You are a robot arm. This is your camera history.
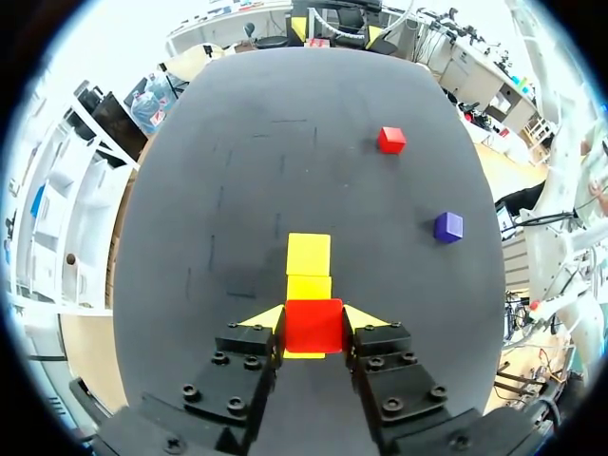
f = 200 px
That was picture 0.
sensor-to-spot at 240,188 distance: 10 in
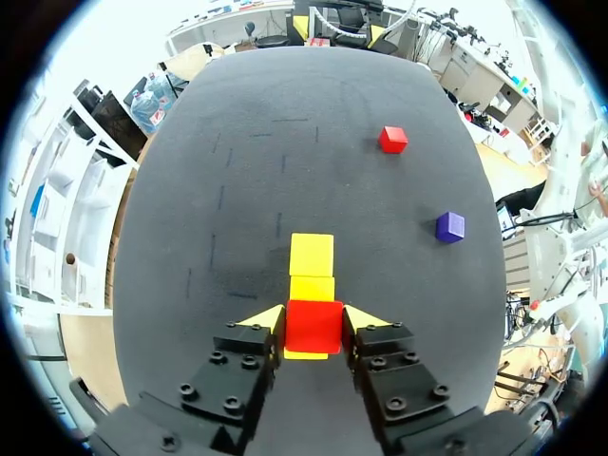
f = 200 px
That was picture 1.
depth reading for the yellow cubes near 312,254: 6 in
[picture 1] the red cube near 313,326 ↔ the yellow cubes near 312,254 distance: 2 in
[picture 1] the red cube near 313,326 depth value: 4 in
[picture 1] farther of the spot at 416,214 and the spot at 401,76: the spot at 401,76
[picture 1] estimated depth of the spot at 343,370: 8 in
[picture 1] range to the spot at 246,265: 9 in
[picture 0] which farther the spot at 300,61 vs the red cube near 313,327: the spot at 300,61
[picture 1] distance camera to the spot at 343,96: 12 in
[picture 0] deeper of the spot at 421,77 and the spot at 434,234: the spot at 421,77
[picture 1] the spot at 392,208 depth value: 10 in
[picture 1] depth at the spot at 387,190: 10 in
